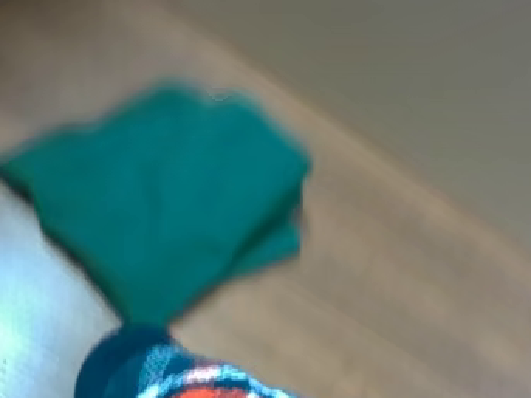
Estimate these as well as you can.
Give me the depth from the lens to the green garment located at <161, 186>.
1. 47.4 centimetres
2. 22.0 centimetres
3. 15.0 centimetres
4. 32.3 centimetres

1

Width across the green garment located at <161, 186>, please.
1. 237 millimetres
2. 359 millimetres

1

